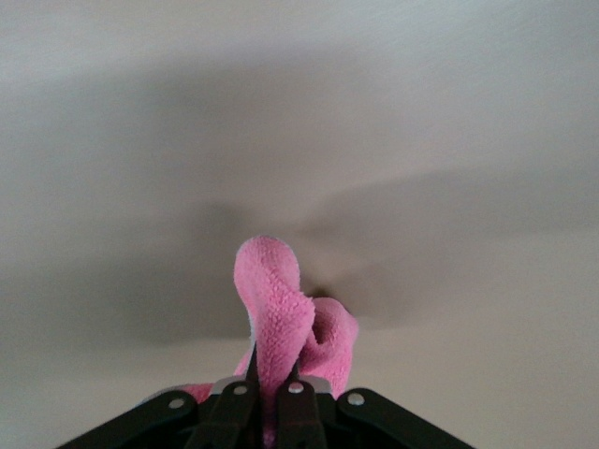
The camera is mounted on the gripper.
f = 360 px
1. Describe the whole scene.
A black gripper at the bottom of the view holds a soft, fuzzy piece of fabric that bunches up between its jaws. Behind it is a plain, pale surface with soft, blurry shadows spreading across it. Nothing else stands out in view.
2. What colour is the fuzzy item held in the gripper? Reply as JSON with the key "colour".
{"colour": "pink"}
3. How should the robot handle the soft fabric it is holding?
Keep a steady grip and avoid snagging it.
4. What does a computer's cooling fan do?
It moves air through the computer to carry heat away from its parts.
5. What is the distance between the camera and the surface at (284, 116)? Report lengths in centimeters.
Approximately 22.4 centimeters.
